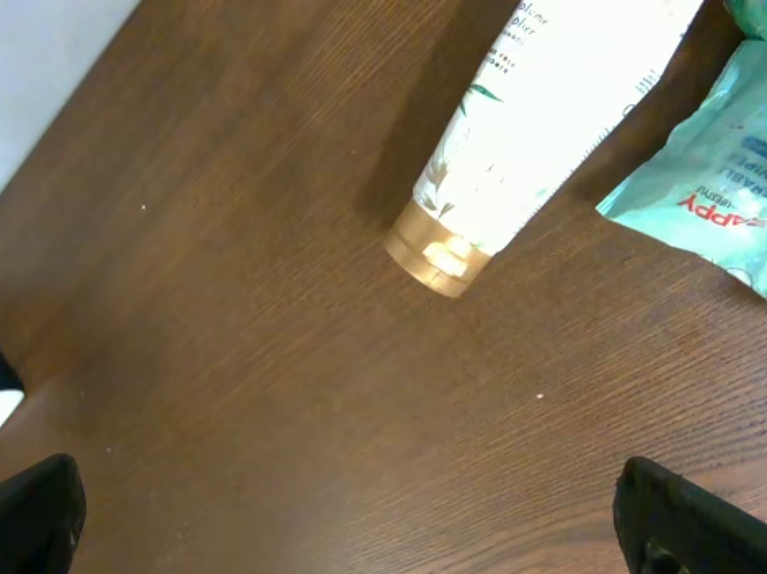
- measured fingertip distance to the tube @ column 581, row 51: 0.196 meters
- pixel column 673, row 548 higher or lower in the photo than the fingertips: lower
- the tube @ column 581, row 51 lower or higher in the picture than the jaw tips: higher
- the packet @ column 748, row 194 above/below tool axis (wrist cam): 0.023 meters up
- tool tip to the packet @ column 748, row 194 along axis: 0.120 meters
